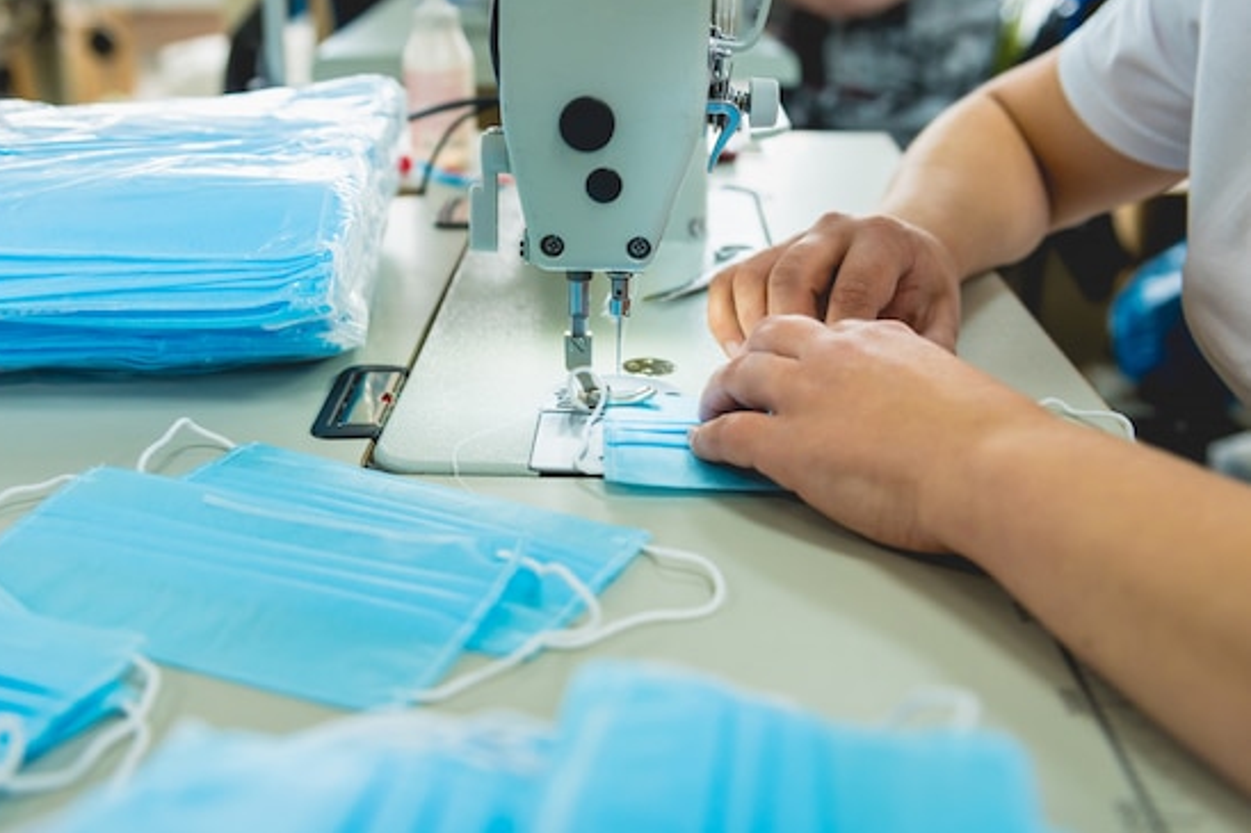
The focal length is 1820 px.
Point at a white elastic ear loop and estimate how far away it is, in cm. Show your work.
Position in the image: (590, 624)
Endpoints: (414, 694), (717, 569)
Size in pixels = √((717 − 414)² + (694 − 569)²) = 328 px
True size ≈ 11.0 cm
Depth = focal length × true size / size in pixels = 1820 × 11.0 / 328 = 61.0 cm
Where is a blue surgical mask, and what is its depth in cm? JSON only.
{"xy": [256, 583], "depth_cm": 62.8}
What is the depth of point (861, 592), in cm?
63.3
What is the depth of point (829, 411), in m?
0.663
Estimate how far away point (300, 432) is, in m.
0.736
